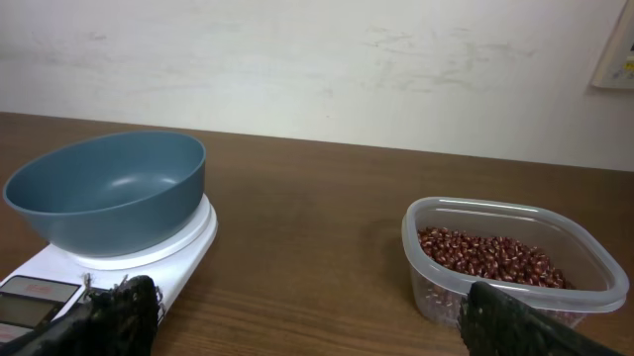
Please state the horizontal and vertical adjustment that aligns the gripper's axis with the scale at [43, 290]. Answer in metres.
Left: 0.236 m / down: 0.133 m
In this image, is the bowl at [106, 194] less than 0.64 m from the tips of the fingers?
Yep
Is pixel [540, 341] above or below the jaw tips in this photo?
Below
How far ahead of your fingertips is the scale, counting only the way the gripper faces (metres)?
0.137 m
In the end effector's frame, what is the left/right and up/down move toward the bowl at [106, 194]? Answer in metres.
Left: 0.240 m / down: 0.098 m
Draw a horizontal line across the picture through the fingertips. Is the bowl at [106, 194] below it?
Nope
